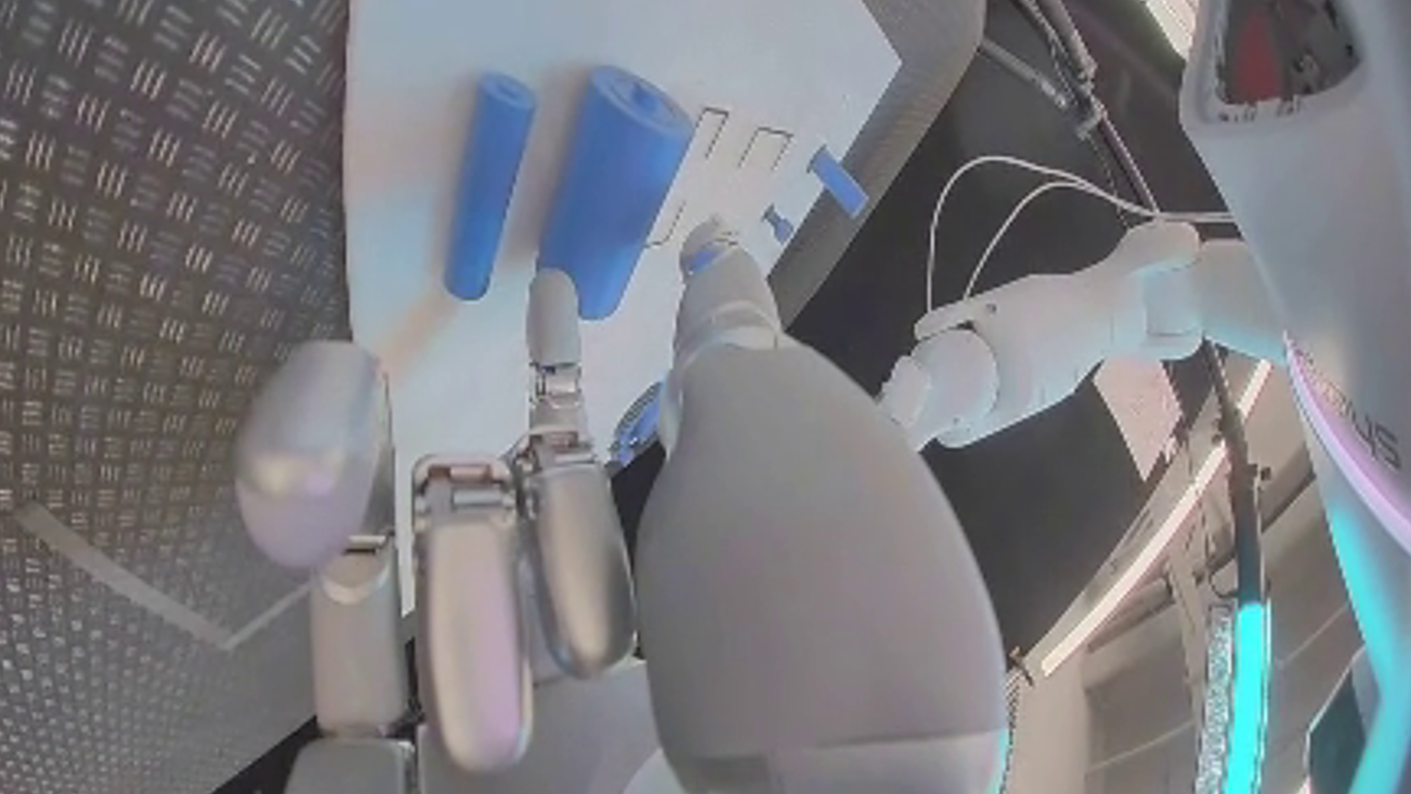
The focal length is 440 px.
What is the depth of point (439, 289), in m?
0.133
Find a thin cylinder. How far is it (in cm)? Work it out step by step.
Pixel: (488, 178)
Endpoints: (465, 299), (509, 78)
Span in the image = √((509 − 465)² + (299 − 78)²) = 225 px
True span ≈ 5.5 cm
Depth = focal length × true span / span in the image = 440 × 5.5 / 225 = 10.8 cm
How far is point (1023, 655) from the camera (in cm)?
84.4
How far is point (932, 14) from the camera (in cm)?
26.6
